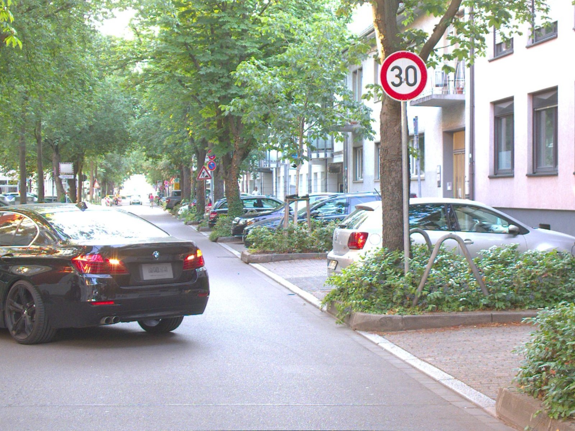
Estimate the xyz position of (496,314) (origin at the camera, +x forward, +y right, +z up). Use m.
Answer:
(14.15, 2.41, -1.12)

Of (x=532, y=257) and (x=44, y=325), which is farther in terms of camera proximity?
(x=532, y=257)

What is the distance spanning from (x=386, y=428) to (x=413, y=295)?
6.22m

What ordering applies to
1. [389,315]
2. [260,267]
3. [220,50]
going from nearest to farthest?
[389,315] < [260,267] < [220,50]

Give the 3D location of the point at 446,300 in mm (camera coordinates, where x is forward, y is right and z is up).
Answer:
(14161, 1831, -971)

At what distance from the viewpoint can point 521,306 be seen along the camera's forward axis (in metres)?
14.5

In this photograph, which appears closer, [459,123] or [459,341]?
[459,341]

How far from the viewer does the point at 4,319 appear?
13113 mm

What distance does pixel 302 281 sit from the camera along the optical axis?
71.3 feet

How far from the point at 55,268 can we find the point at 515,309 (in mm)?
5378

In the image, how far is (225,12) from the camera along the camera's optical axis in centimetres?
3971

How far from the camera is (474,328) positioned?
13862 millimetres

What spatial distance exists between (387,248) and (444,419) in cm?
877

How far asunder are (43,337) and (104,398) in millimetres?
3348

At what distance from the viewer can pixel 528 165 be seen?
29.7m

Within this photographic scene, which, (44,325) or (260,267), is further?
(260,267)

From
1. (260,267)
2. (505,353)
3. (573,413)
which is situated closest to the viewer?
(573,413)

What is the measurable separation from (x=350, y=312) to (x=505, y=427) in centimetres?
640

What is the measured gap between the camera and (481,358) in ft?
38.4

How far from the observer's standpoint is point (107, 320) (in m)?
11.9

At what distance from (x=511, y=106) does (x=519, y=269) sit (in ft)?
52.9

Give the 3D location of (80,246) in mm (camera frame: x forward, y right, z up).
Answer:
(12267, -2059, -304)

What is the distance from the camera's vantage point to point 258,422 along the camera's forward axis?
27.4 ft
